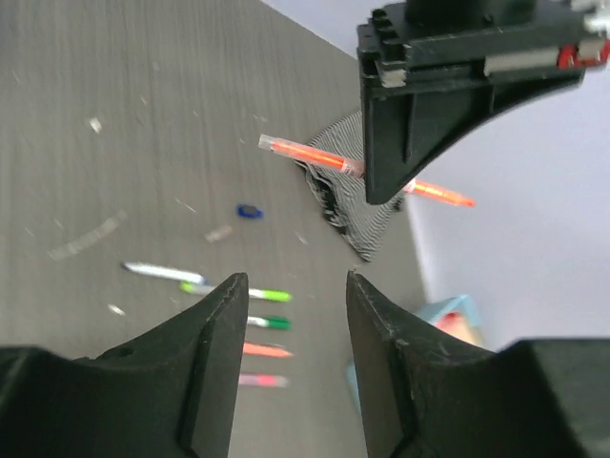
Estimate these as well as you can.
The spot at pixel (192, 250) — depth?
Depth: 416 mm.
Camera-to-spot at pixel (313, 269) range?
540 mm, roughly.
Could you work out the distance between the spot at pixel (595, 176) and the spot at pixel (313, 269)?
The distance is about 479 mm.
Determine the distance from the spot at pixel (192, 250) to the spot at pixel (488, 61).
That's roughly 340 mm.
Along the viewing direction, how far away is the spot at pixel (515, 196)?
Estimated at 674 mm.
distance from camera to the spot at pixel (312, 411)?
Somewhere near 466 mm.
